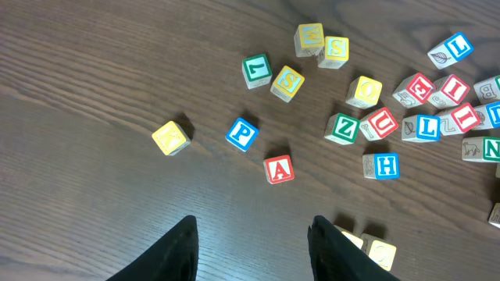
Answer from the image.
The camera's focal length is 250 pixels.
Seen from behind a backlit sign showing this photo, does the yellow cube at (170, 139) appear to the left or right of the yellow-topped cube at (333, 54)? right
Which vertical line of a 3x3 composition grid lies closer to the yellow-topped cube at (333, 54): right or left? right
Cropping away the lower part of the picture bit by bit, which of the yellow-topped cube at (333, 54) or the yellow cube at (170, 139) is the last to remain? the yellow-topped cube
